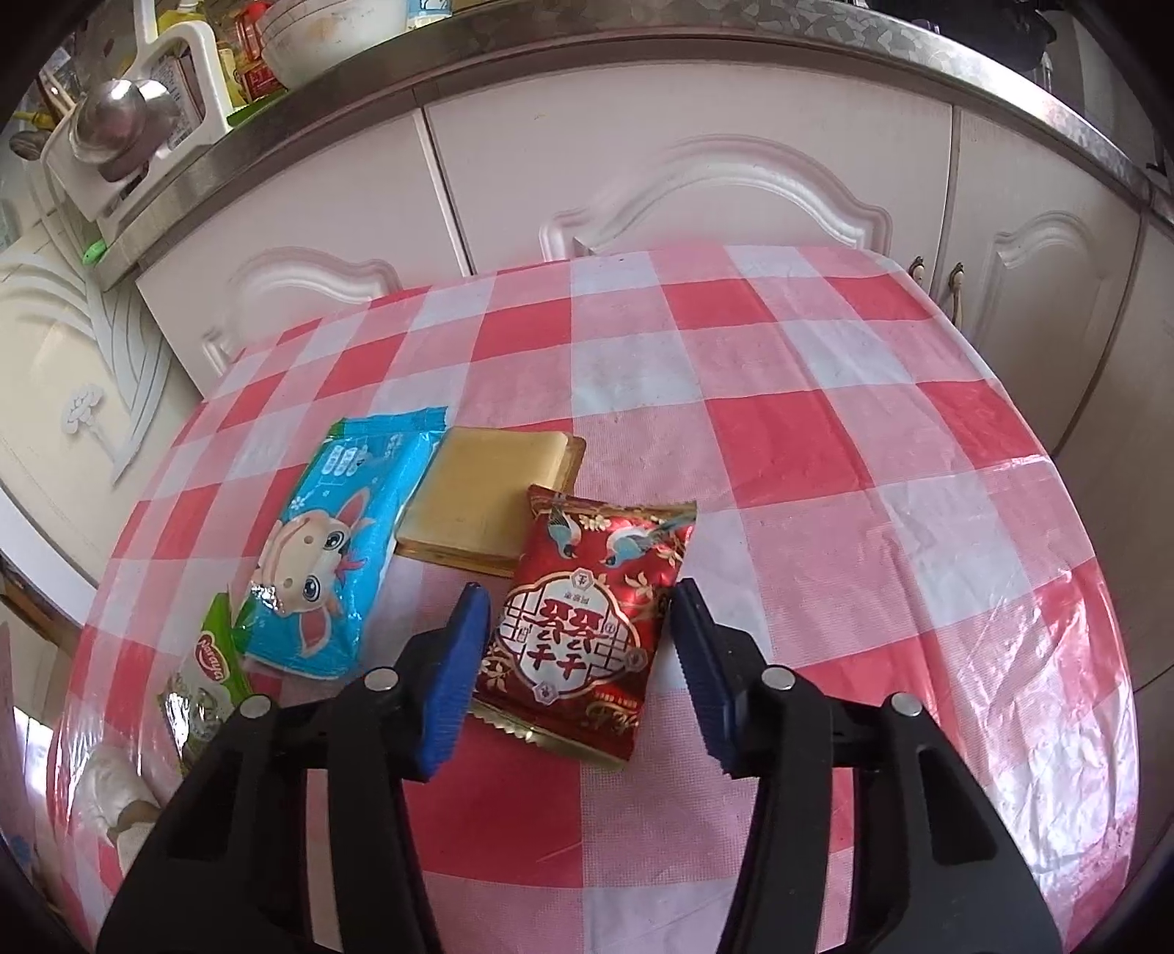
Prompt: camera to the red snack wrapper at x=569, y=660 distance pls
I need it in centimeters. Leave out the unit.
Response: 10.8

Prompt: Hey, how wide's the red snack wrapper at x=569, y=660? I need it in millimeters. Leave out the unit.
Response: 42

